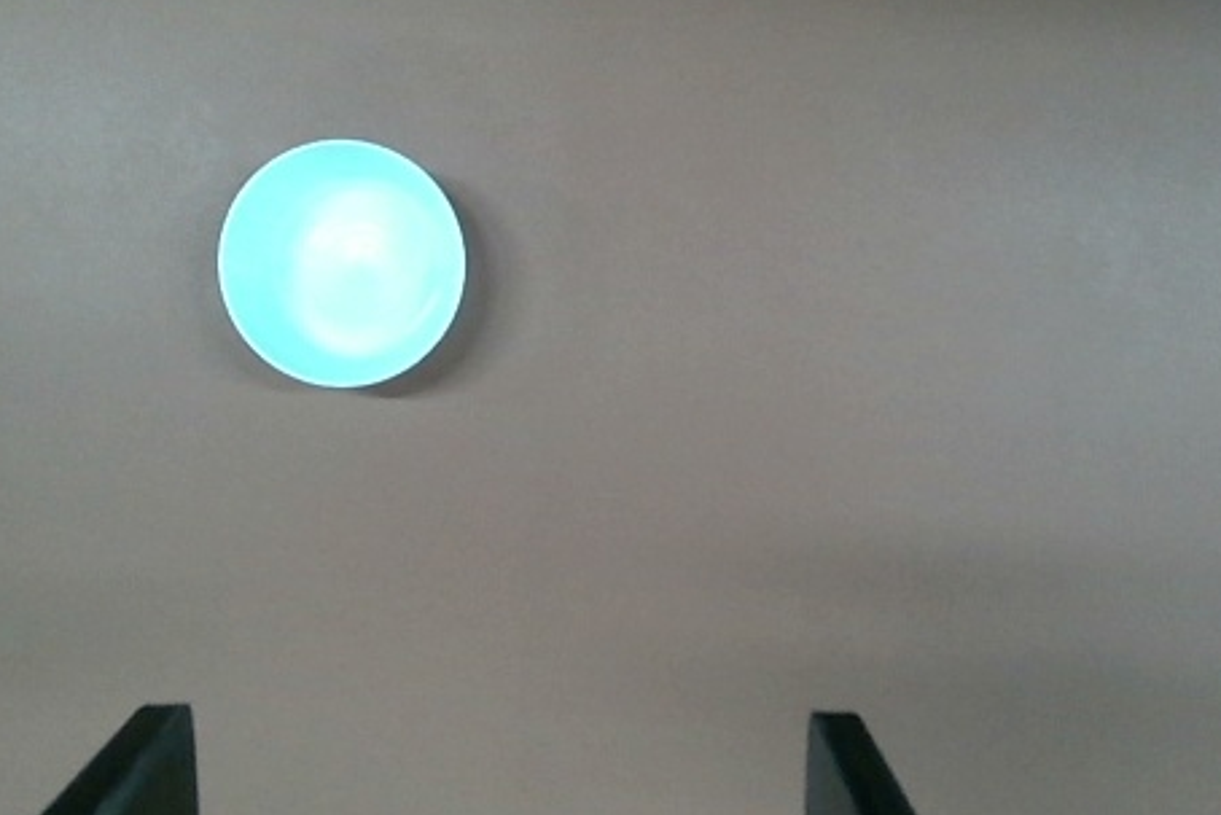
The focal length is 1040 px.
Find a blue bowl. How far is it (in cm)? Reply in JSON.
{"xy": [342, 270], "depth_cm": 54.2}
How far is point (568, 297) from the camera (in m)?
0.549
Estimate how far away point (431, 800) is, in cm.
55.4
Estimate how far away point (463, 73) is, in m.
0.545
